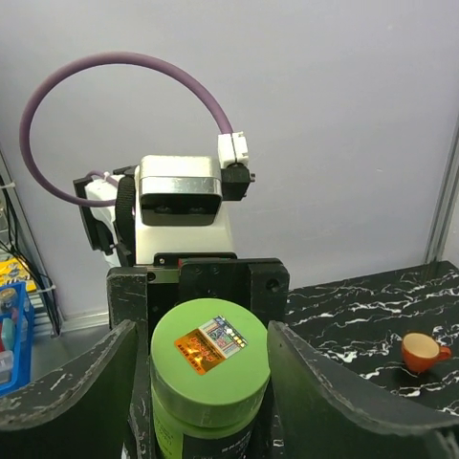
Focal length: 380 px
Input: Is the orange cup seen at (423,351)'s width bigger than 4in? (Y/N)
Output: N
Input: What's the depth to the green lid seen at (212,387)?
Output: about 5.2in
Input: Camera-to-orange cup seen at (423,351) range?
Output: about 25.3in
